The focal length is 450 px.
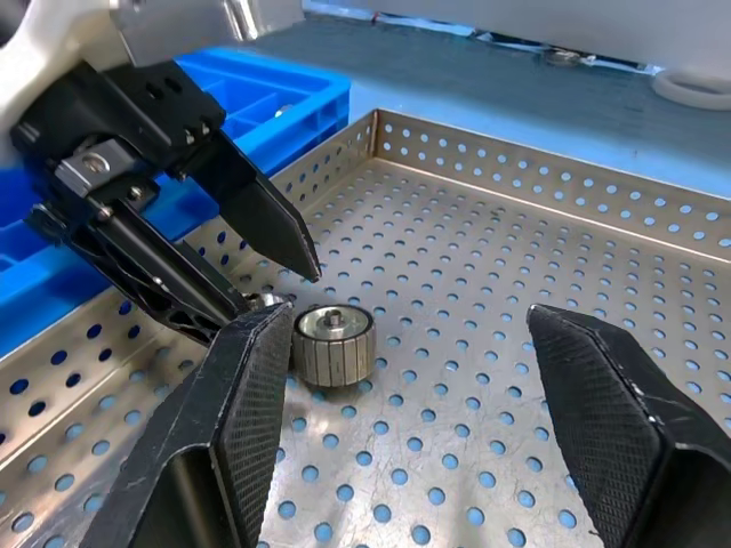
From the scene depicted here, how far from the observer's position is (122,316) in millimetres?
187

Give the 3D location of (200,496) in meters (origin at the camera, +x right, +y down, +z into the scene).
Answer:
(-0.022, 0.030, 0.061)

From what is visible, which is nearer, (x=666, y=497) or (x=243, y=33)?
(x=666, y=497)

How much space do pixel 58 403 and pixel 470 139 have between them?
28.0cm

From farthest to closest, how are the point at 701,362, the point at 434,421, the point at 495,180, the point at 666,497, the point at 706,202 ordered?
1. the point at 495,180
2. the point at 706,202
3. the point at 701,362
4. the point at 434,421
5. the point at 666,497

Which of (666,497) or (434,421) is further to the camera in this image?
(434,421)

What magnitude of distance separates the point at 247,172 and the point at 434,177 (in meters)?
0.183

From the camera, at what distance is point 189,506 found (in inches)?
2.37

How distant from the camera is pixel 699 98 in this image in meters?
0.481

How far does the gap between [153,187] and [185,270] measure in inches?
1.15

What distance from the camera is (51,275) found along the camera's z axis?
15.9cm

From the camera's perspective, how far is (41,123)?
0.127 meters

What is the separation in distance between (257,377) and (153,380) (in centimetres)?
13.9

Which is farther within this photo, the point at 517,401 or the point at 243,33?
the point at 517,401

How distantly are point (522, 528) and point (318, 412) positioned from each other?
8.7 centimetres

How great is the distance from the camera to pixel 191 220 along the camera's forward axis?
0.215 meters

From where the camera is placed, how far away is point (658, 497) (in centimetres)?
6.2

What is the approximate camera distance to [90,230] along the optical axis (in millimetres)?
137

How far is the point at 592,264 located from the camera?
10.61 inches

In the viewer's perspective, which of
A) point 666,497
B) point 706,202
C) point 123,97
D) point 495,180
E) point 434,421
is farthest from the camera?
point 495,180

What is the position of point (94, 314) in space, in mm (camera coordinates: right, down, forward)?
(-103, 15, 174)

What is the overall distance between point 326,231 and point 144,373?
132mm

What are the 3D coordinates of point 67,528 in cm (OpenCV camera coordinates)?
(-9.7, 8.4, 15.0)
